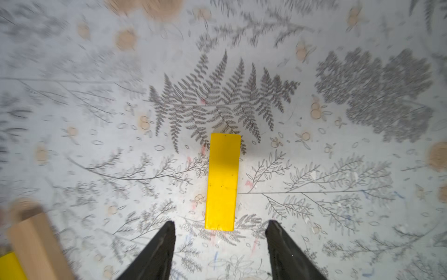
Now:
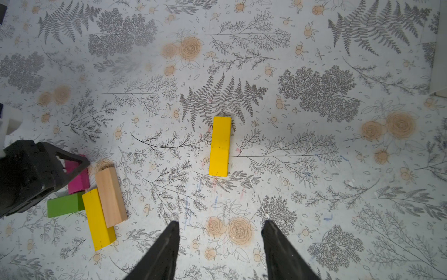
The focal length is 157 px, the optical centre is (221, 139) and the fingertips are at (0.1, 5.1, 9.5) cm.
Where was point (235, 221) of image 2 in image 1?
out of view
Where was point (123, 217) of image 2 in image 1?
out of view
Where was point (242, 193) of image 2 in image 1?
[255, 245]
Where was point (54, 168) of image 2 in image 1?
out of view
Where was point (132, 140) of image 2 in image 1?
[70, 166]
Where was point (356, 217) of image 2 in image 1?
[403, 271]
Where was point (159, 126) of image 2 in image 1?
[116, 144]
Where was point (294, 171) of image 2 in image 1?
[329, 214]
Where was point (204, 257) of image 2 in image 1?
out of view
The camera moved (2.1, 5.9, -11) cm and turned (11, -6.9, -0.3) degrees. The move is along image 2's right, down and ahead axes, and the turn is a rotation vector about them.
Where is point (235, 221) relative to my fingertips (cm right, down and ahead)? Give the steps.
In image 1: out of view, so can't triangulate
Depth by eye ≈ 25.0 cm
Right of the camera ≈ 2.3 cm
Down from the camera ≈ 12.1 cm
From the fingertips = (right, down, depth) − fingertips = (2.3, 12.1, 25.0) − (0.1, 5.1, 9.5) = (2.2, 7.0, 15.5) cm
Between the fingers? no
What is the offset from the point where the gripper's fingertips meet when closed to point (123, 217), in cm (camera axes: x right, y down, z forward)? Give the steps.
In image 1: out of view, so can't triangulate
Depth by eye ≈ 26.5 cm
Right of the camera ≈ -16.5 cm
Down from the camera ≈ 12.3 cm
From the fingertips = (right, down, depth) − fingertips = (-16.5, 12.3, 26.5) − (0.1, 5.1, 9.5) = (-16.6, 7.2, 17.0) cm
Between the fingers? no
